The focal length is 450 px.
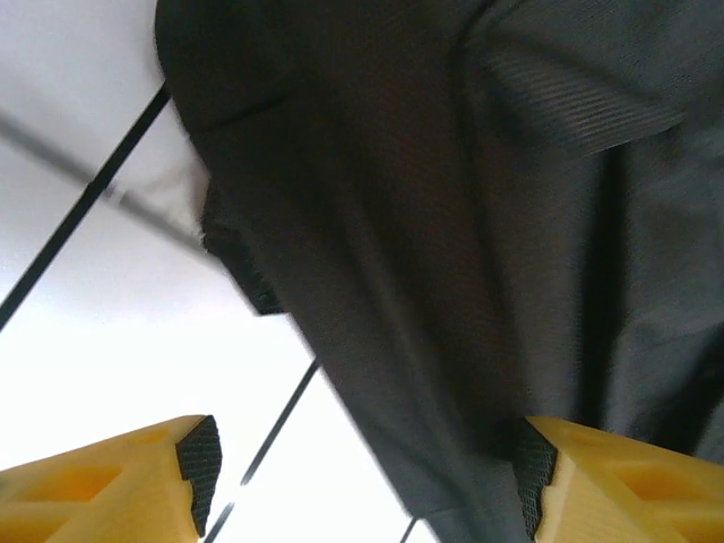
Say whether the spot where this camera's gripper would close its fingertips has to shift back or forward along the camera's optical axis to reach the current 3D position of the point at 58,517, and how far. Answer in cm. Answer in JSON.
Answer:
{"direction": "back", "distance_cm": 3.5}

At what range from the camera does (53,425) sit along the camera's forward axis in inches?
5.42

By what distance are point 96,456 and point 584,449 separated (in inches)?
3.18

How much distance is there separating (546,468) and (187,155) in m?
0.132

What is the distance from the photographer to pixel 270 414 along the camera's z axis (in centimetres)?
17.5

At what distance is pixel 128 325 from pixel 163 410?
33mm

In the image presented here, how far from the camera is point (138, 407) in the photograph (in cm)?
15.0

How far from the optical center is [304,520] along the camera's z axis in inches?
7.54

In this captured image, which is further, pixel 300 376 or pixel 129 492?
pixel 300 376

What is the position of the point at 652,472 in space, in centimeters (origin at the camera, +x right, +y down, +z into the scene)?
(4.7, 3.2, 7.2)

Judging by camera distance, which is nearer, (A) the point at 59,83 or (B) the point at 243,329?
(A) the point at 59,83

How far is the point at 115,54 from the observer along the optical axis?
0.426 feet

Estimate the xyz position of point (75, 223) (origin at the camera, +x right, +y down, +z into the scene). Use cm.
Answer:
(-8.5, -1.5, 13.2)

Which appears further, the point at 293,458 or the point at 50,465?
the point at 293,458

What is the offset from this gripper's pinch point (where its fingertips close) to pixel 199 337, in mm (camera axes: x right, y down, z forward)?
(-57, -12, 62)

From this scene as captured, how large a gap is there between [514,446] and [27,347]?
0.137 metres

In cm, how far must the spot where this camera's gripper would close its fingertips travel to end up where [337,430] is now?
10.5

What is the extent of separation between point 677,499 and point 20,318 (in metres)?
0.159

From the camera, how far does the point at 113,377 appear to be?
0.144 m

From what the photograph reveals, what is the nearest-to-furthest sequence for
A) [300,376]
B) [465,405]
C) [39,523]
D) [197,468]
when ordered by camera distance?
[39,523] → [197,468] → [465,405] → [300,376]

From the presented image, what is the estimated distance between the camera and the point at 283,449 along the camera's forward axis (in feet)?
0.592

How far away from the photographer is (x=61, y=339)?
135 mm

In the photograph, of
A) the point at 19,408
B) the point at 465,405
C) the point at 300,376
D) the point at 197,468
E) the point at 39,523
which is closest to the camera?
the point at 39,523

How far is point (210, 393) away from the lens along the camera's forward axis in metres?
0.161

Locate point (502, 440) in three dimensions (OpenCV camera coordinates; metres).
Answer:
(0.034, 0.040, 0.107)

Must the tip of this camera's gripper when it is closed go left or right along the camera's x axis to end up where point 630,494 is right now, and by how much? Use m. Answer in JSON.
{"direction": "right", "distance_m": 0.037}
